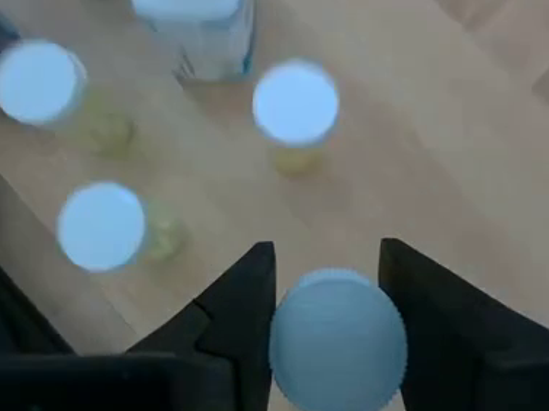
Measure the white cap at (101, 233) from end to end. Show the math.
Actual span: about 2.6 cm
Edges: (101, 182), (101, 270)
Span in pixels = 270 - 182 = 88 px
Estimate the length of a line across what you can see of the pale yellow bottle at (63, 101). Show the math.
Actual span: about 2.3 cm
Edges: (51, 129), (81, 61)
Span in pixels = sqrt((81 - 51)^2 + (129 - 61)^2) = 74 px
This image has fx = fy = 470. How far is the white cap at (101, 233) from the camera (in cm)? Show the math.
Distance from the camera = focal length * actual span / span in pixels = 470 * 2.6 / 88 = 13.9 cm
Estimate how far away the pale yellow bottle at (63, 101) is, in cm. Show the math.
Distance from the camera = focal length * actual span / span in pixels = 470 * 2.3 / 74 = 14.6 cm
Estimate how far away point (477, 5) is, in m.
0.264
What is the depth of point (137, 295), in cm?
19.5
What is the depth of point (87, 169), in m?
0.204
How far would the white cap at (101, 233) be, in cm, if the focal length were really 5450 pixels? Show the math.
Distance from the camera = focal length * actual span / span in pixels = 5450 * 2.6 / 88 = 161.0 cm
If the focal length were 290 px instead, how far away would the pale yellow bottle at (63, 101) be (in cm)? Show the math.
Distance from the camera = focal length * actual span / span in pixels = 290 * 2.3 / 74 = 9.0 cm
